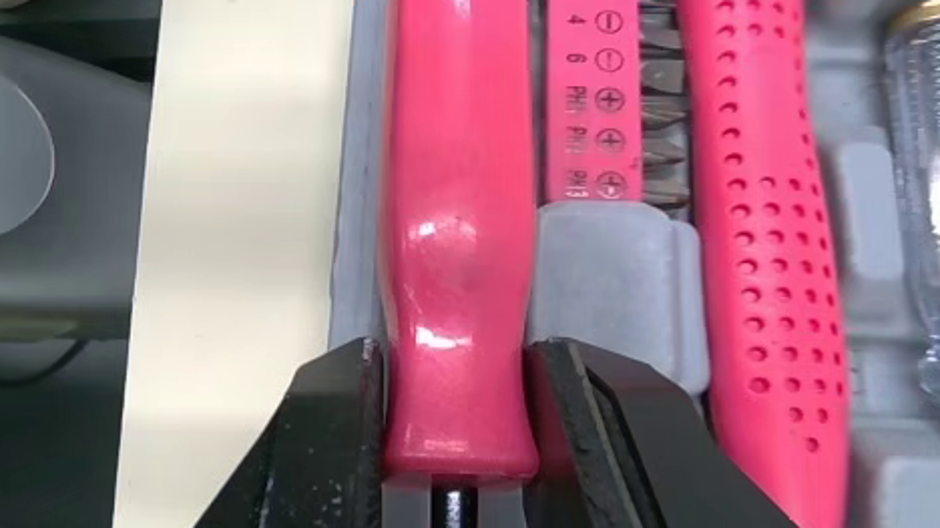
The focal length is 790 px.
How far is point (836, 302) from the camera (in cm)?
12.0
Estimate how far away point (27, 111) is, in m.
0.23
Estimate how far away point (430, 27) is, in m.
0.10
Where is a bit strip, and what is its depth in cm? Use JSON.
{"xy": [613, 95], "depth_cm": 13.1}
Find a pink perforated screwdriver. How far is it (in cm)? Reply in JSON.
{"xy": [764, 195], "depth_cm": 12.2}
